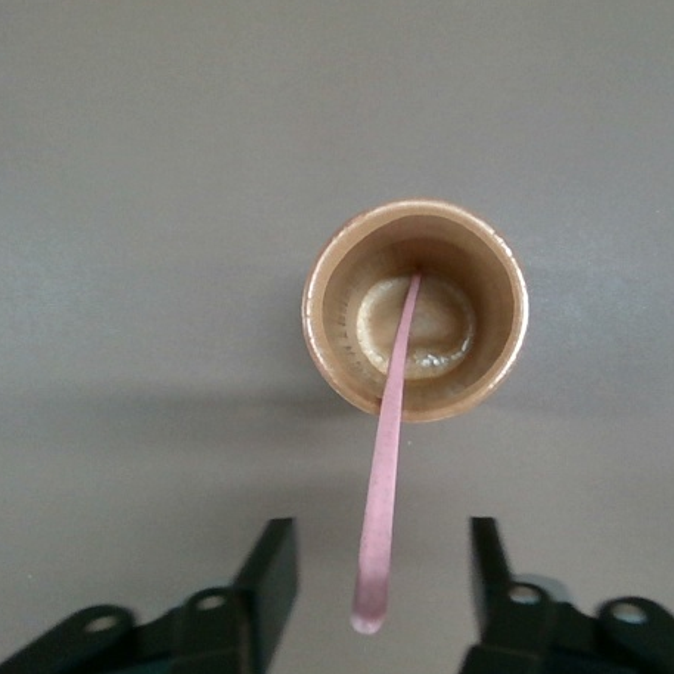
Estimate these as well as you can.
1. How far does the camera sit from the orange-brown cup at (469, 320)? No need to be exact. Tell me briefly.
Somewhere near 315 mm.
2. Not the length, the width: how wide is the orange-brown cup at (469, 320)? No need to be exact. Tell me briefly.
Approximately 81 mm.
